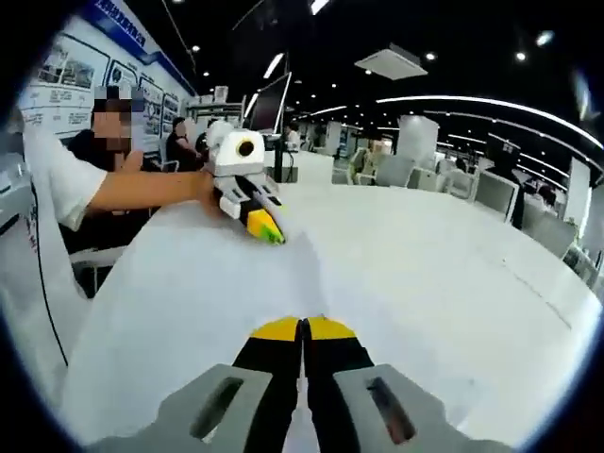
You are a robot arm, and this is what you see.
* **estimated depth of the paper at pixel <189, 293>:** 15 cm
* **distance from camera to point <450, 208>:** 57 cm
* **extra camera distance point <410, 212> compared to point <262, 193>:** 17 cm
